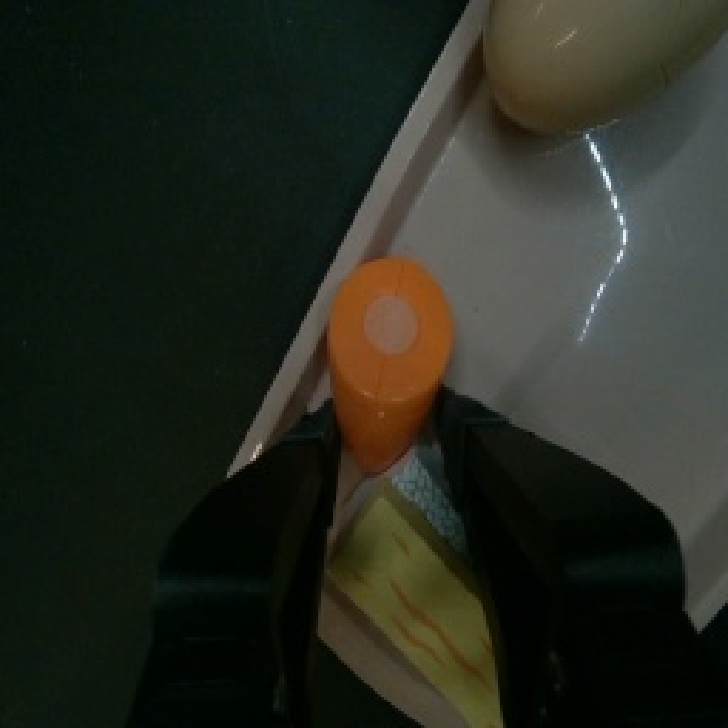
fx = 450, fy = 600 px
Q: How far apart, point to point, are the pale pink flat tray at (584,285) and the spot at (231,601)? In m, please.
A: 0.137
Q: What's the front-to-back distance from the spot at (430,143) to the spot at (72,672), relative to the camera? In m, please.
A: 0.055
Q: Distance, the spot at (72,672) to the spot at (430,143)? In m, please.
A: 0.228
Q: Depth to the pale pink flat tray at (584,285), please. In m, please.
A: 0.153
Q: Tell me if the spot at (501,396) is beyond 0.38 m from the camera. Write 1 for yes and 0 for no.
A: 0
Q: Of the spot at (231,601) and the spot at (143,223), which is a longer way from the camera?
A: spot at (143,223)
